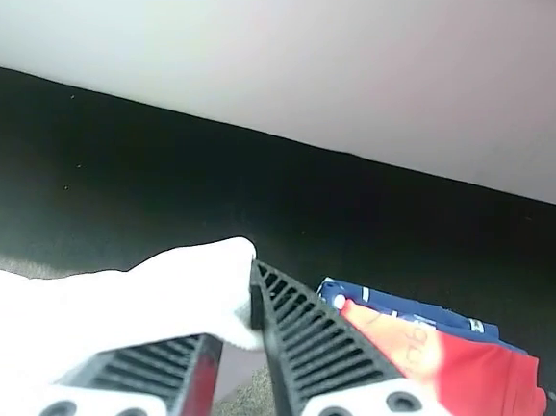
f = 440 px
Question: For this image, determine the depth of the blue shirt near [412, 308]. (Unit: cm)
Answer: 38.3 centimetres.

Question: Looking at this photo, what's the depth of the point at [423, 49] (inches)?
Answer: 14.1 inches.

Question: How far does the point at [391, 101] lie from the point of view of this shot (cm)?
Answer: 41.3 centimetres.

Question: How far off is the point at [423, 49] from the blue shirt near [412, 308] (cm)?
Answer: 21.7 centimetres.

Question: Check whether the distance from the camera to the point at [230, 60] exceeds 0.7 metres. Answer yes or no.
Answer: No.

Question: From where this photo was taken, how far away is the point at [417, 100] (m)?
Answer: 0.407 metres.

